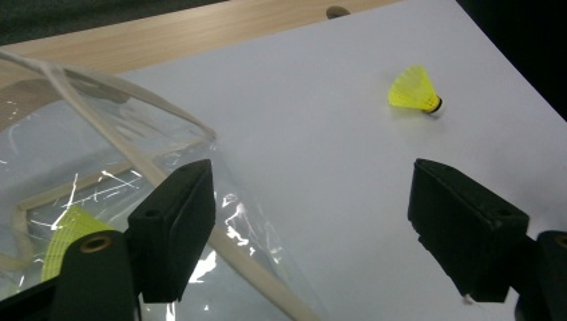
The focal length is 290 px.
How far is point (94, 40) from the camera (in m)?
0.384
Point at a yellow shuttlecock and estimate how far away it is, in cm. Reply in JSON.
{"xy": [412, 94], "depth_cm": 40.7}
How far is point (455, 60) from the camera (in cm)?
50.3
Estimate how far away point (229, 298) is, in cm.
28.7
